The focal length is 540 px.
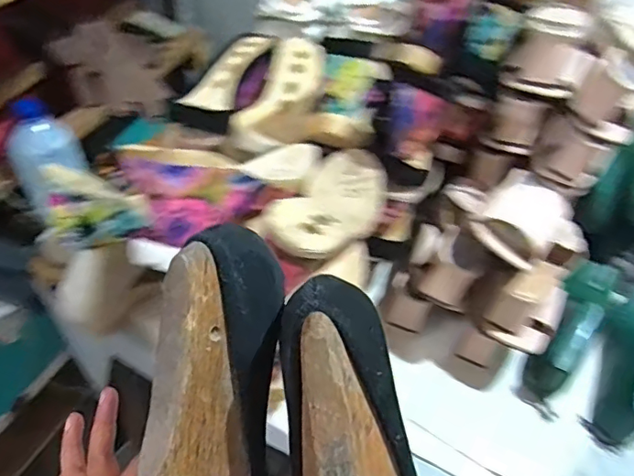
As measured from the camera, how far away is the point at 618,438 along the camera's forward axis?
0.67m

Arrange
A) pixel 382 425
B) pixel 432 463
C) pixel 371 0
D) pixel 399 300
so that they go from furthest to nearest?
1. pixel 371 0
2. pixel 399 300
3. pixel 432 463
4. pixel 382 425

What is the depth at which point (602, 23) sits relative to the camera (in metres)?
0.76

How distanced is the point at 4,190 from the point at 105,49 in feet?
1.10

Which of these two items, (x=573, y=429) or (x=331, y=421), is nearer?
(x=331, y=421)

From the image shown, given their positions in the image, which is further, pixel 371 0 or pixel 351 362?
pixel 371 0

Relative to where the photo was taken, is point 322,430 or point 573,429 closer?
point 322,430

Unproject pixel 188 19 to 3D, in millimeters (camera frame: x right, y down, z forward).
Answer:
(-267, -440, 1188)

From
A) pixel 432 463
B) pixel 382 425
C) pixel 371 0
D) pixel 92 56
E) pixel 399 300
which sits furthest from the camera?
pixel 92 56

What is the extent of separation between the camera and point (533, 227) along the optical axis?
63.1 cm

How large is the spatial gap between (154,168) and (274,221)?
119mm

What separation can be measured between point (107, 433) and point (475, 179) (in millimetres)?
645

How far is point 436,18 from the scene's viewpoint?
2.416ft

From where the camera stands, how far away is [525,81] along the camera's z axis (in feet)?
2.38

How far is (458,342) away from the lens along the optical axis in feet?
2.41

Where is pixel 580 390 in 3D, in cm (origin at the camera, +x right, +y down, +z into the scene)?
(34.8, 20.4, 69.7)

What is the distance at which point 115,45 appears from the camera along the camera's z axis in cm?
103.4

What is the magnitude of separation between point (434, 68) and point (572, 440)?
526 mm

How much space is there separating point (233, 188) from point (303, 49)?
0.31 meters

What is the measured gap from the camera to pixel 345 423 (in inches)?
10.39

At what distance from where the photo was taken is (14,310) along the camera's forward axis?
895 mm

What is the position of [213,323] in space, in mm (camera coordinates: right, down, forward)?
(-54, 46, 277)

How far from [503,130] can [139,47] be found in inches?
27.12
